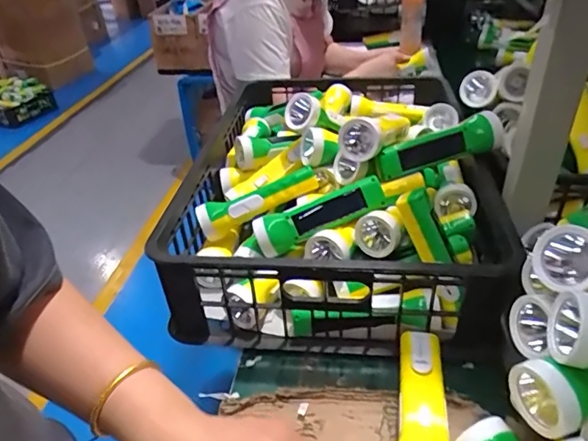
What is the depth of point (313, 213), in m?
0.575
